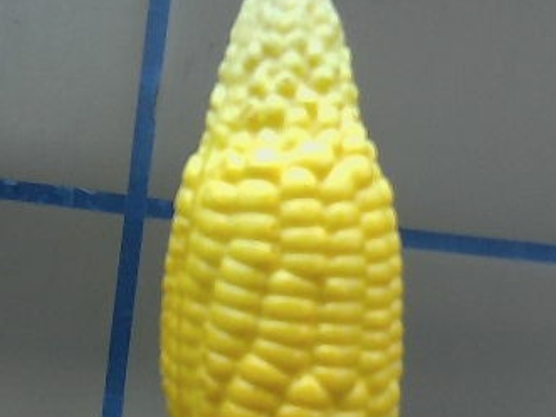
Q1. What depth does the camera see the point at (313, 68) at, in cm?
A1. 12.5 cm

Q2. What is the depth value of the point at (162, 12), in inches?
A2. 14.1 in

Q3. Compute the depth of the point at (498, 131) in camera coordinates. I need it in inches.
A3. 15.5 in

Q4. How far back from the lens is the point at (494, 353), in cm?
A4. 41.4 cm

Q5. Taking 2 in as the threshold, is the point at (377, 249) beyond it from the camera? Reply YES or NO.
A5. YES

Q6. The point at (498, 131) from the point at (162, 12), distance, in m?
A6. 0.174 m

